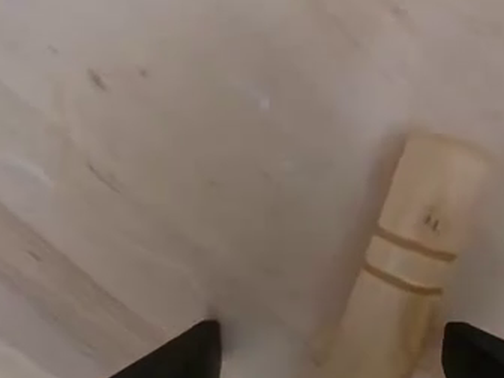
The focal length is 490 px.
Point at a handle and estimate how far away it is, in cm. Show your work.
Position in the image: (386, 327)
Endpoints: (339, 325), (419, 354)
Span in the image = √((419 − 339)² + (354 − 325)²) = 85 px
Physical span ≈ 1.7 cm
Depth = focal length × physical span / span in the image = 490 × 1.7 / 85 = 9.8 cm
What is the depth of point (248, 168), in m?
0.094
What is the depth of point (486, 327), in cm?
10.9
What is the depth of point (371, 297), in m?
0.093
